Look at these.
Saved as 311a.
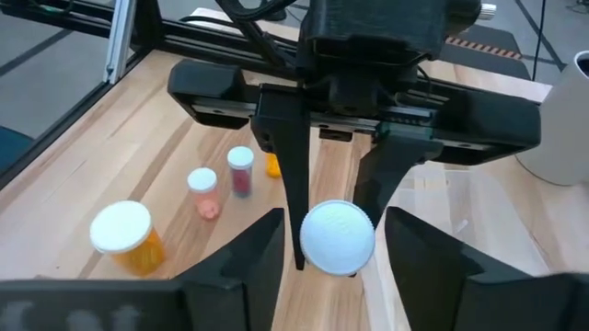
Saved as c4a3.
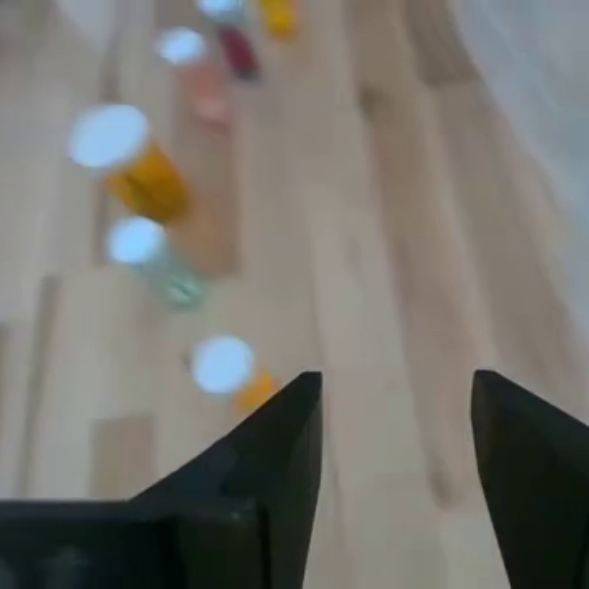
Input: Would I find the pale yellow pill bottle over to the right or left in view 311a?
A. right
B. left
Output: B
